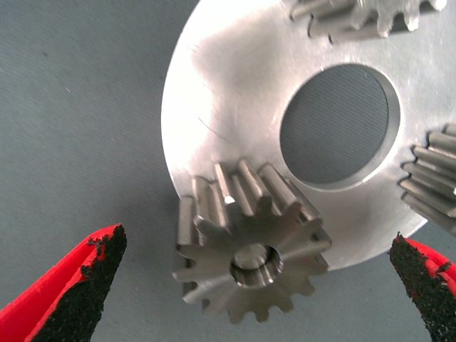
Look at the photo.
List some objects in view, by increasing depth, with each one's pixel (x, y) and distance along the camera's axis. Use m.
1. metal gear: [251, 241], 0.084 m
2. round metal plate: [236, 67], 0.097 m
3. metal gear: [430, 187], 0.112 m

